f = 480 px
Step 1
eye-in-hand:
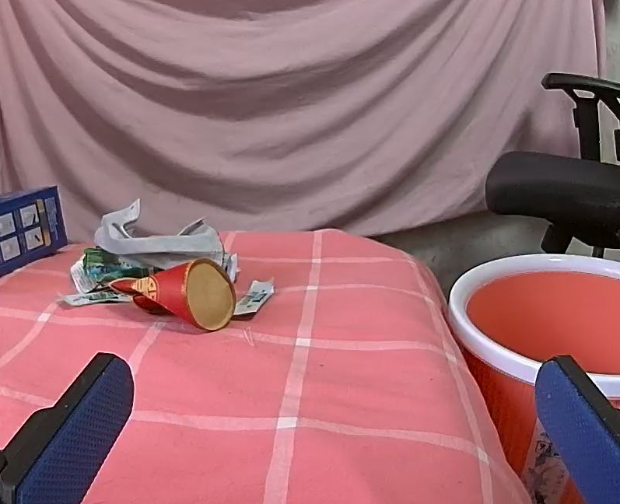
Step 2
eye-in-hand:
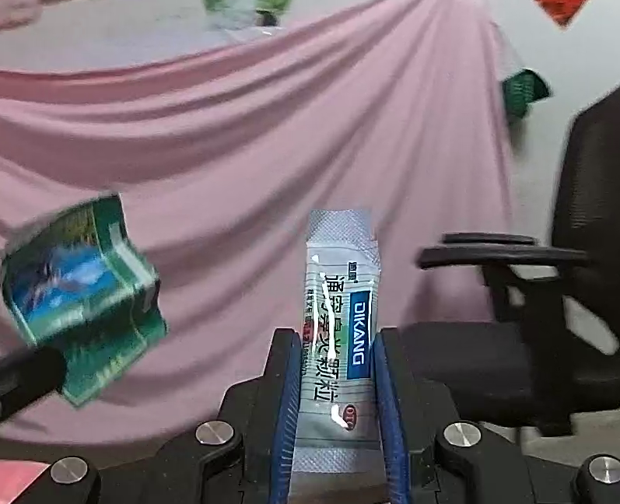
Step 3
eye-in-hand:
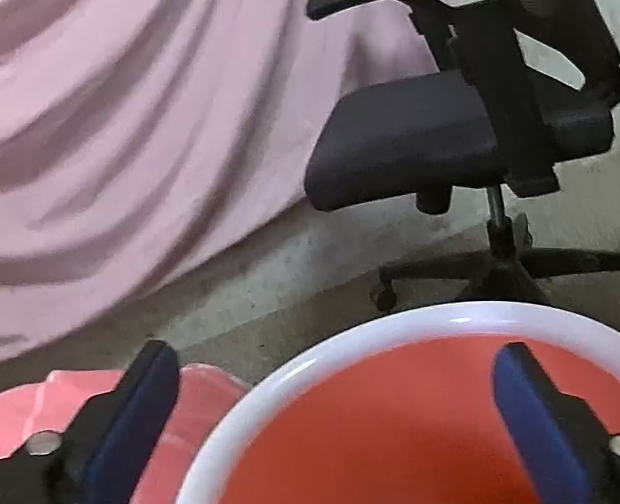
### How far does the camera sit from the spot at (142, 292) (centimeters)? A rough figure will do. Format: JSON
{"result_cm": 106}

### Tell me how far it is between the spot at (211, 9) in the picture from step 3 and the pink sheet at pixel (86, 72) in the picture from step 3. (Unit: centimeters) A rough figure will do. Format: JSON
{"result_cm": 30}

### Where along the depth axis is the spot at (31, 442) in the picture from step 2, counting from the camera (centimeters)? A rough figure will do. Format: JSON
{"result_cm": 101}

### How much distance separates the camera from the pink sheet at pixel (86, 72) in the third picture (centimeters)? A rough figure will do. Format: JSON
{"result_cm": 87}

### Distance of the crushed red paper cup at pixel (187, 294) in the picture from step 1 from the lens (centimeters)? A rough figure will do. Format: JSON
{"result_cm": 32}

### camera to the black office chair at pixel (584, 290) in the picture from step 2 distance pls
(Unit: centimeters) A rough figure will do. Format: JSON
{"result_cm": 75}

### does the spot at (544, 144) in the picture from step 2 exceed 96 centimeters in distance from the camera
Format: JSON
{"result": true}

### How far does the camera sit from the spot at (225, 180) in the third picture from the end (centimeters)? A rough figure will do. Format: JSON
{"result_cm": 126}

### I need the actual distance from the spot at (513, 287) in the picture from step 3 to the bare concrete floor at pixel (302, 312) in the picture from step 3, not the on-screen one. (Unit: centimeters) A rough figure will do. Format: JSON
{"result_cm": 59}

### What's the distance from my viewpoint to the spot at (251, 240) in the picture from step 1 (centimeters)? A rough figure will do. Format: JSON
{"result_cm": 58}

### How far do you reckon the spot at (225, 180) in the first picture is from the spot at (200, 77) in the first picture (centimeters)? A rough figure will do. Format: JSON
{"result_cm": 29}

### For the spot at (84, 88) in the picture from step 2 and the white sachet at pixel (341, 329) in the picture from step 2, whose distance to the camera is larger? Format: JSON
{"result": "spot at (84, 88) in the picture from step 2"}

